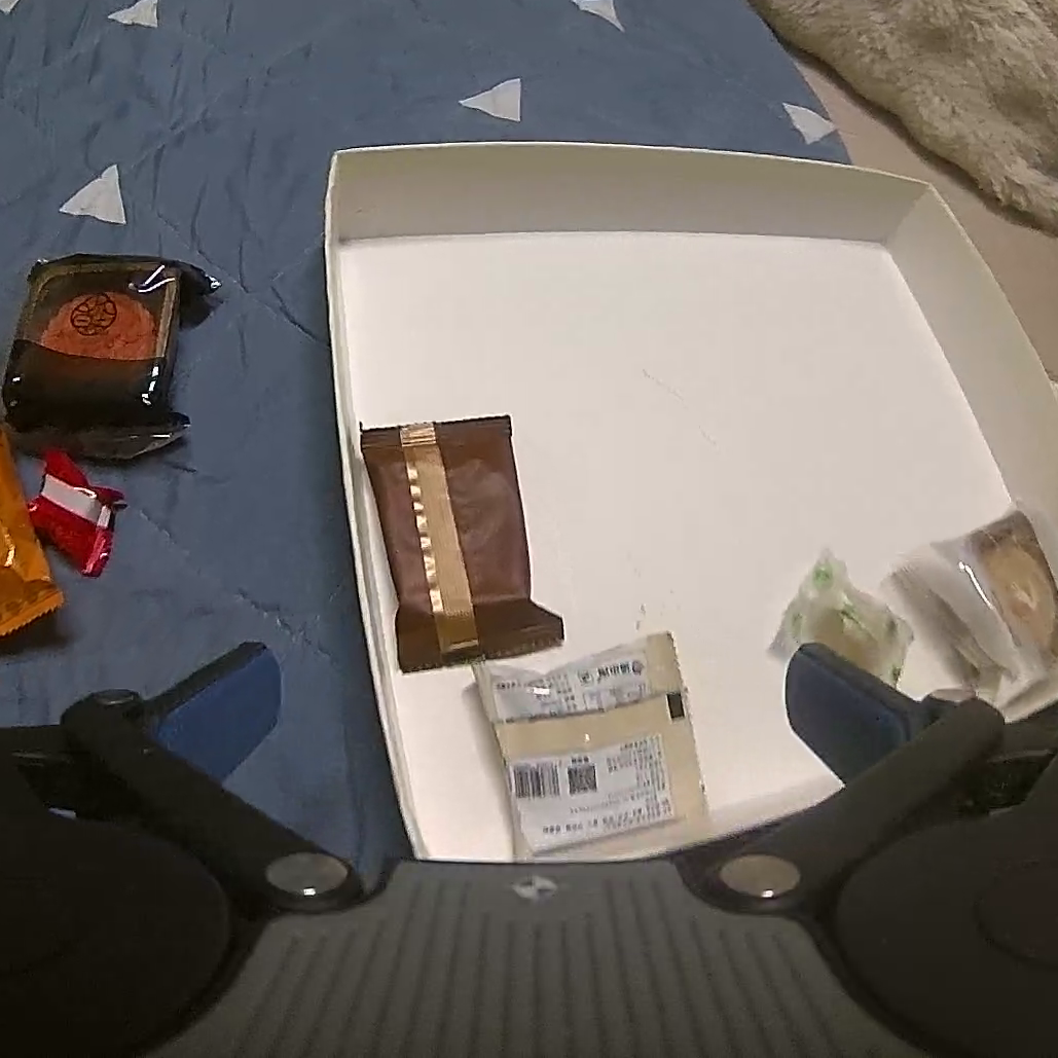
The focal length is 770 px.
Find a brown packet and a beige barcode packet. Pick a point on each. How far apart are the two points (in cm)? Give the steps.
Brown packet: at (459, 540), depth ~ 25.8 cm
Beige barcode packet: at (597, 740), depth ~ 23.7 cm
Offset in the image plane ~ 7.8 cm
Depth offset = 25.8 - 23.7 = 2.1 cm
Distance = sqrt(offset in the image plane**2 + depth offset**2) = sqrt(7.8**2 + 2.1**2) = 8.1 cm
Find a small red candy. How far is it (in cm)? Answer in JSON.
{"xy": [73, 509], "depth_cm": 23.6}
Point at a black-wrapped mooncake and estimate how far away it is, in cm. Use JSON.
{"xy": [94, 360], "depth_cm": 24.7}
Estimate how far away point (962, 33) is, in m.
0.412
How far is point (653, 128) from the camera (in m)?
0.398
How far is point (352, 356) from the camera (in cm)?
30.2
